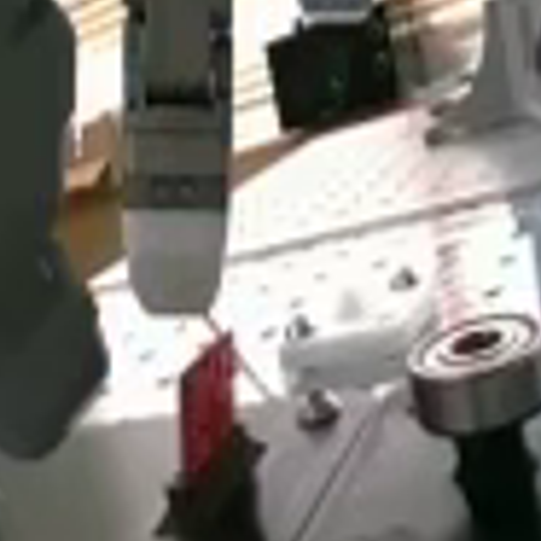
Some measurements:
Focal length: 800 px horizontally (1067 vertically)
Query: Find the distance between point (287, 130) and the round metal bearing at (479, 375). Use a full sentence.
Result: Between point (287, 130) and the round metal bearing at (479, 375), the distance is 273.5 centimeters.
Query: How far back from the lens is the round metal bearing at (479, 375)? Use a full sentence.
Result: Measured from the camera, the round metal bearing at (479, 375) is 11.9 centimeters away.
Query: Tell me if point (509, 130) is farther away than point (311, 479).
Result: Yep
